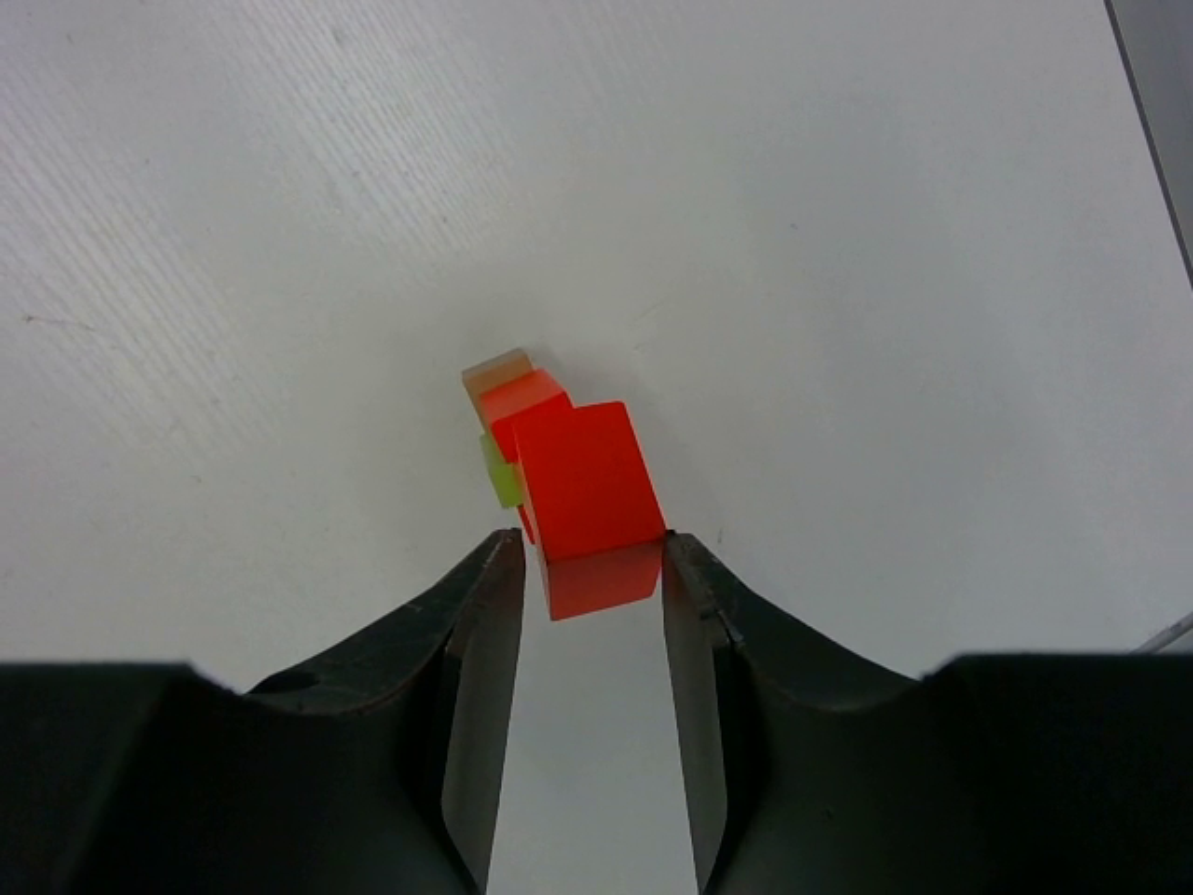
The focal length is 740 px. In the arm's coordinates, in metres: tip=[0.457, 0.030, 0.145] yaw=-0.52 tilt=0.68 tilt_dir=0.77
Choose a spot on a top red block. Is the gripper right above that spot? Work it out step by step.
Top red block: at (588, 474)
Where the gripper would land: (590, 547)
Error right in the picture ≈ 0.001 m
Error up in the picture ≈ 0.014 m
Picture right, in the arm's axes = (cos(yaw), sin(yaw)) = (cos(-0.52), sin(-0.52)) = (0.868, -0.497)
Picture up, in the arm's axes = (-sin(yaw), cos(yaw)) = (0.497, 0.868)
Move = error right · picture right + error up · picture up = 0.001 · (0.868, -0.497) + 0.014 · (0.497, 0.868) = (0.008, 0.012) m
Goal = tip + move = (0.457, 0.030) + (0.008, 0.012) = (0.465, 0.042) m
Distance to move = √(0.008² + 0.012²) = 0.014 m
Lined up (within 0.02 m)? 0.014 < 0.02, so yes
